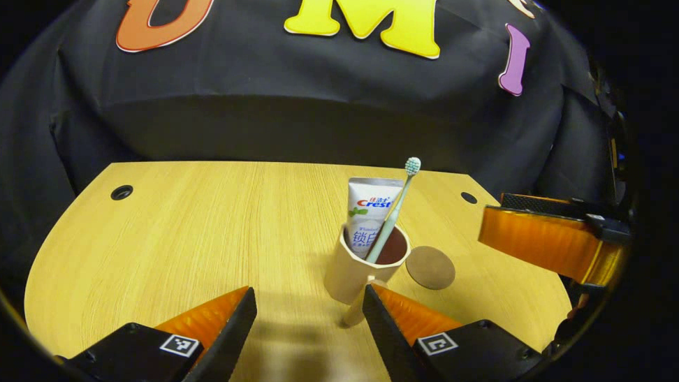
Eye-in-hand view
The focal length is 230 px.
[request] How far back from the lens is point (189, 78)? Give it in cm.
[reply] 34.0 cm or so.
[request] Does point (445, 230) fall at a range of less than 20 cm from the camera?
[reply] nope
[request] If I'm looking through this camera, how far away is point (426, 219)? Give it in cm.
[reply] Close to 43.8 cm.
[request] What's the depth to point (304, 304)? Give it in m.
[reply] 0.233 m.
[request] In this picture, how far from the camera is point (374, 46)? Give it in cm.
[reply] About 39.3 cm.
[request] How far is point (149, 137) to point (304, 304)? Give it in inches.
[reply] Somewhere around 21.7 in.
